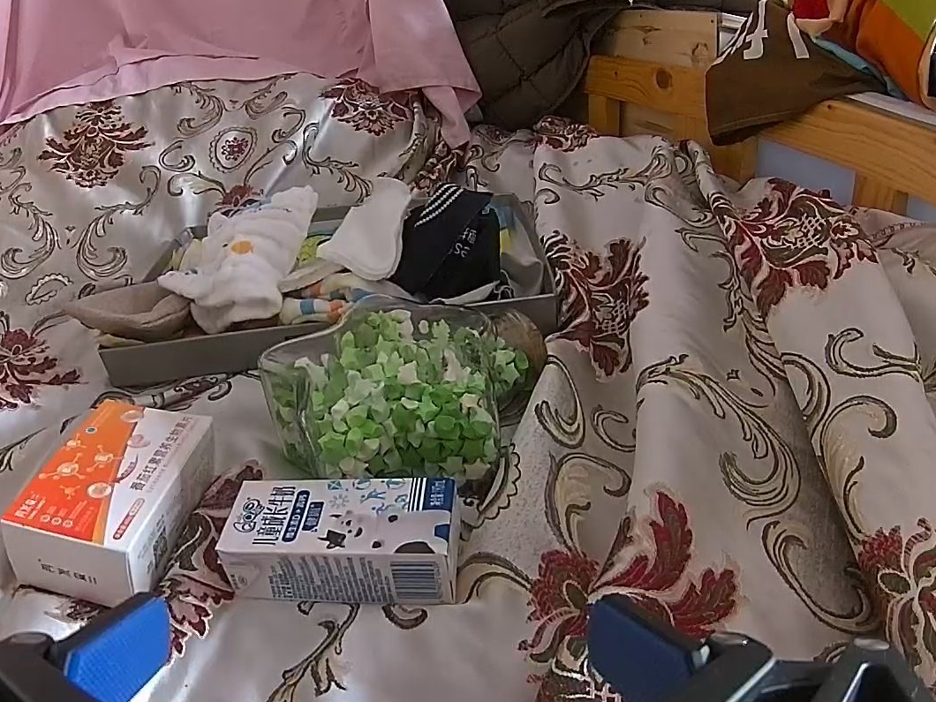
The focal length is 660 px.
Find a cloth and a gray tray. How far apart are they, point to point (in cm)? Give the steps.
Cloth: at (250, 248), depth: about 46.3 cm
Gray tray: at (132, 364), depth: about 48.7 cm
Difference in the image plane: about 12.8 cm
Depth difference = 48.7 - 46.3 = 2.4 cm
Total distance = sqrt(difference in the image plane^2 + depth difference^2) = sqrt(12.8^2 + 2.4^2) = 13.0 cm
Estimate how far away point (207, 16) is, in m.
0.94
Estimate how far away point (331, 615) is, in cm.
29.9
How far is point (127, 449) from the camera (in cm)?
35.2
